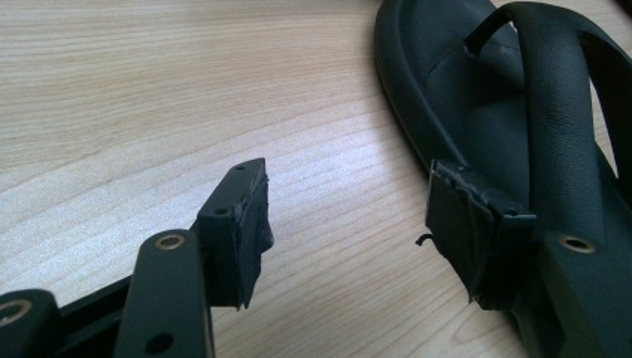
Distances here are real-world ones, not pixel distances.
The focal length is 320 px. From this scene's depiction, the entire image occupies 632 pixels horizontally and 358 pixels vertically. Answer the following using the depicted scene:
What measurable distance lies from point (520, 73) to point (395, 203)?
12.7 centimetres

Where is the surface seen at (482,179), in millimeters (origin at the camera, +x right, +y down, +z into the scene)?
(46, 0, 89)

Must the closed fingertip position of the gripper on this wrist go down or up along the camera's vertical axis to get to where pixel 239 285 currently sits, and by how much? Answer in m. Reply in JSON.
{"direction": "down", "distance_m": 0.023}

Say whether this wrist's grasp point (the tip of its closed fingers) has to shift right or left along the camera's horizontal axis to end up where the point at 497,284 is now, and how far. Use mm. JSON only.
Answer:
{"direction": "right", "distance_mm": 33}

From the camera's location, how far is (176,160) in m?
0.137

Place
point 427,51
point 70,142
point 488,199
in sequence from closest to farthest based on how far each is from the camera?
point 488,199, point 70,142, point 427,51

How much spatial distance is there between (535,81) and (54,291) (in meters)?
0.209

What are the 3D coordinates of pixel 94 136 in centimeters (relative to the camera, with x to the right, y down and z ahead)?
(-9.0, -1.7, 13.0)

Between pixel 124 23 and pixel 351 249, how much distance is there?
0.491 ft

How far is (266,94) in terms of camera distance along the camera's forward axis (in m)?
0.161

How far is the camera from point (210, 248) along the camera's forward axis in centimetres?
7.2

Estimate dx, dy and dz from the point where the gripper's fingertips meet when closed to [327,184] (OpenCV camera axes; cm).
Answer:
(-0.5, 0.0, 4.2)

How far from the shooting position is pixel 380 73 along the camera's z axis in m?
0.184

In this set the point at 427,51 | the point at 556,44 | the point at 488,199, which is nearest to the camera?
the point at 488,199

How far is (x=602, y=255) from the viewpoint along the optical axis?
0.062m

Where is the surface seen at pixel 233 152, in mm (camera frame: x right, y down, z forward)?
(-37, -12, 145)

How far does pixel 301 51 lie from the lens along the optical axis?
0.582 feet

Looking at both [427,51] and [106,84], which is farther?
[427,51]

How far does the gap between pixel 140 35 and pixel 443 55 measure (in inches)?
6.38

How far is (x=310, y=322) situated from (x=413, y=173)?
0.298ft

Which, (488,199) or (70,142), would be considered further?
(70,142)

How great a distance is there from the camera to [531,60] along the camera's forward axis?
0.148m

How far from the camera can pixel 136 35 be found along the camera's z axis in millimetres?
151

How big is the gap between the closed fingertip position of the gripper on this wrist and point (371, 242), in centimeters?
5.0

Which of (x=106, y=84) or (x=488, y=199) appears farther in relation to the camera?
(x=106, y=84)

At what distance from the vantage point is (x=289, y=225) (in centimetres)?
14.2

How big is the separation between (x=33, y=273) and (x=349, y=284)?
116 mm
